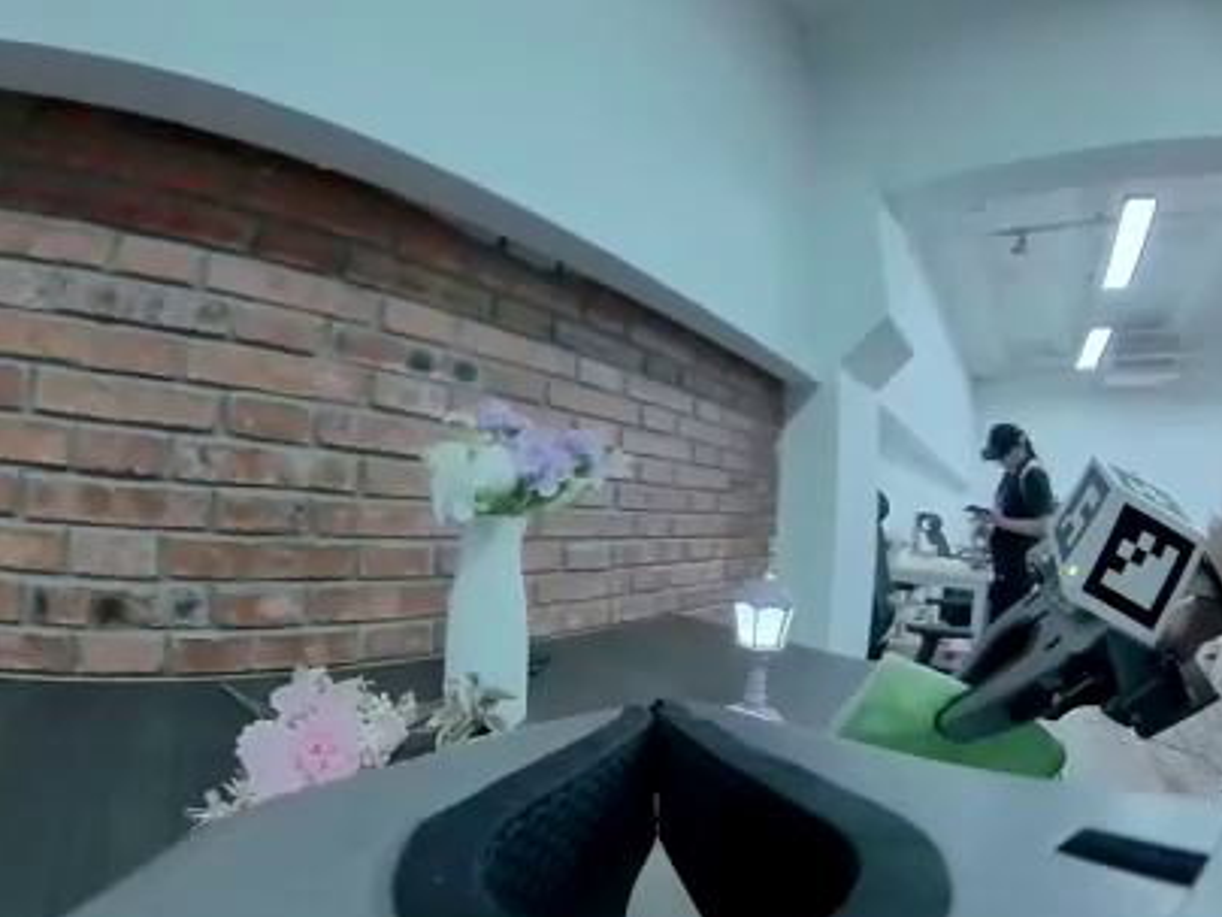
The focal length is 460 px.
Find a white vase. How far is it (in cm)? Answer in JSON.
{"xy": [485, 600], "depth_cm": 46.1}
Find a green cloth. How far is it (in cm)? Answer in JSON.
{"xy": [902, 697], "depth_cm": 26.7}
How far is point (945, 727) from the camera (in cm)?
24.3
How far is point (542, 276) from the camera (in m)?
0.780
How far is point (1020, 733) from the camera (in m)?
0.228
